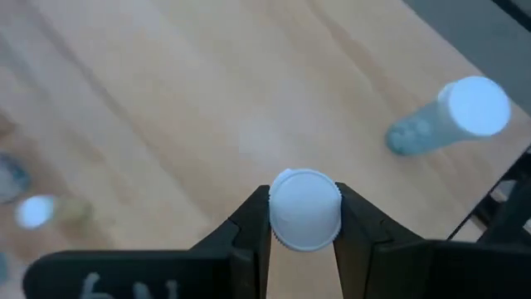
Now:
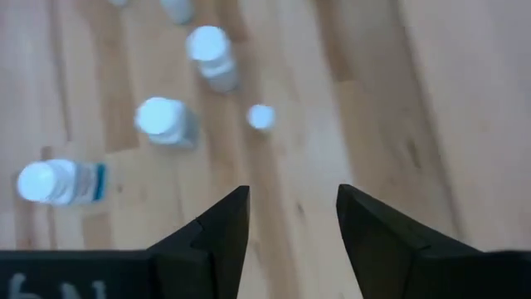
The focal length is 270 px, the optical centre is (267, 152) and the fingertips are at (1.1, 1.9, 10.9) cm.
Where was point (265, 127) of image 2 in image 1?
[43, 219]
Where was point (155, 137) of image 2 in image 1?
out of view
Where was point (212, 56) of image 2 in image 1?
out of view
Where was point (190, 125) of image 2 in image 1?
out of view
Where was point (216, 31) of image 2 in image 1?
out of view
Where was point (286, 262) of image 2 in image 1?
out of view
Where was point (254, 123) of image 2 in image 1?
[26, 221]
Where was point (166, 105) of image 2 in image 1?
out of view
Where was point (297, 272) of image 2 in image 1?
out of view
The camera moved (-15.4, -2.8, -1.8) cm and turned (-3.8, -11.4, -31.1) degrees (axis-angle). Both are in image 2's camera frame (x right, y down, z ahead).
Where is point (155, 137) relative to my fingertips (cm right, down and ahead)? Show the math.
In image 1: out of view, so can't triangulate
Depth ≈ 28.0 cm
Right of the camera = (x - centre x) · depth / focal length = (155 - 267) · 28.0 / 270 = -11.6 cm
Down from the camera = (y - centre y) · depth / focal length = (137 - 152) · 28.0 / 270 = -1.6 cm
Offset = (right, down, depth) - fingertips = (-11.6, -1.6, 28.0) - (1.1, 1.9, 10.9) = (-12.7, -3.5, 17.1) cm
If I closed now, would that point be between the fingertips? no
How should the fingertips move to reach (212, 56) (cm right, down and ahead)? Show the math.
In image 1: out of view, so can't triangulate
Depth ≈ 27.8 cm
Right of the camera = (x - centre x) · depth / focal length = (212 - 267) · 27.8 / 270 = -5.7 cm
Down from the camera = (y - centre y) · depth / focal length = (56 - 152) · 27.8 / 270 = -9.9 cm
Offset = (right, down, depth) - fingertips = (-5.7, -9.9, 27.8) - (1.1, 1.9, 10.9) = (-6.8, -11.8, 16.9) cm
If I closed now, would that point be between the fingertips? no
